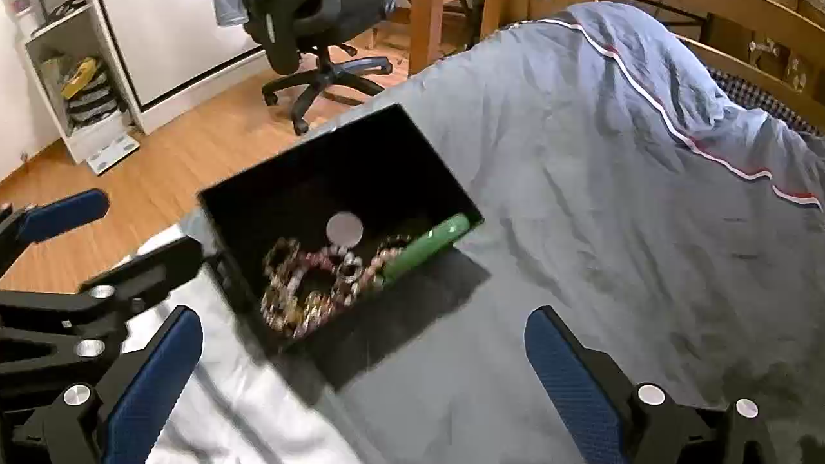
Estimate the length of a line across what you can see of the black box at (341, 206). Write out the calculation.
Physical size ~ 18.7 cm
Endpoints: (220, 283), (433, 149)
Size in pixels = sqrt((433 - 220)**2 + (283 - 149)**2) = 252 px
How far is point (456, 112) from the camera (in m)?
0.383
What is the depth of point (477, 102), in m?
0.385
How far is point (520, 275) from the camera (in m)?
0.296
